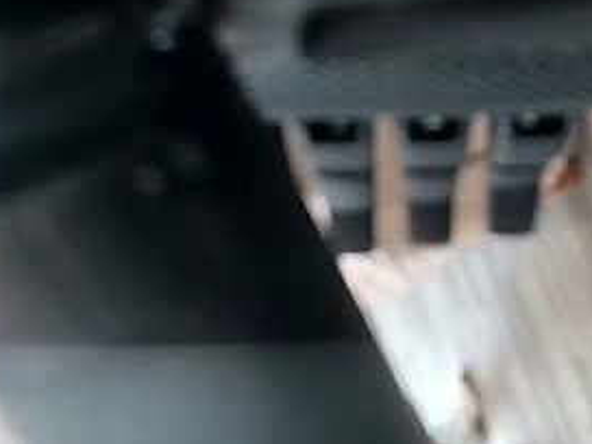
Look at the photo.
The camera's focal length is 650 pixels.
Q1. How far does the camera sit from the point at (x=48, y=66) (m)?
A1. 0.063 metres

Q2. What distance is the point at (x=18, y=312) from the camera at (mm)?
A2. 67 millimetres

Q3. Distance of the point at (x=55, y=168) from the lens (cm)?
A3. 6.4 centimetres

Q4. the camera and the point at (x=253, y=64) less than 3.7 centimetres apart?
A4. No

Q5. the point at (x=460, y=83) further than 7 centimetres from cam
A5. Yes

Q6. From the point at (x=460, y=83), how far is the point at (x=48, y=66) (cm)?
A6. 4.7 centimetres

